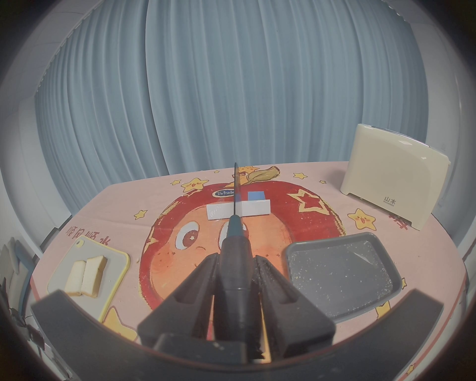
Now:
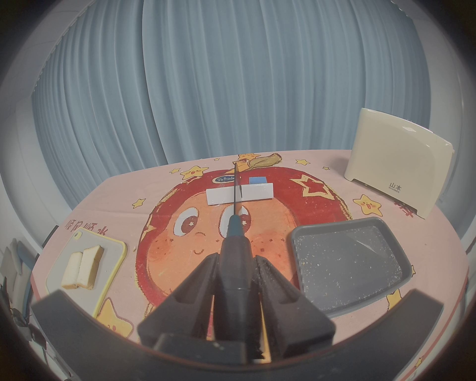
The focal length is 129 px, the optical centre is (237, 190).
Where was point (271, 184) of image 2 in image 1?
[268, 200]
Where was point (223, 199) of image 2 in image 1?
[222, 213]
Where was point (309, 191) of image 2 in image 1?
[305, 206]
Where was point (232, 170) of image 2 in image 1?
[231, 184]
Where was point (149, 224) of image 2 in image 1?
[152, 236]
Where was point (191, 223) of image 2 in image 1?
[192, 237]
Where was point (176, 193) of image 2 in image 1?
[177, 206]
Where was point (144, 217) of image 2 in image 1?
[146, 229]
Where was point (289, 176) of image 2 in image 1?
[287, 191]
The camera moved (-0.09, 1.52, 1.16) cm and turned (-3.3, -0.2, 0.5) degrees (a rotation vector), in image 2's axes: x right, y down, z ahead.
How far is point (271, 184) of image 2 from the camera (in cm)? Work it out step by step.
Match in image 1: (268, 200)
Lens distortion: small
Corrected for the turn = (268, 200) rotated by (3.3, 0.2, -0.5) degrees = (268, 192)
Disparity in y = 192 - 184 = 8 px, too small to triangulate
Estimated depth ≈ 21.3 cm
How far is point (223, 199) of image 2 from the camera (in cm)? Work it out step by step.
Match in image 1: (222, 213)
Lens distortion: small
Corrected for the turn = (222, 213) rotated by (3.3, 0.2, -0.5) degrees = (223, 206)
Disparity in y = 206 - 199 = 7 px, too small to triangulate
Estimated depth ≈ 22.0 cm
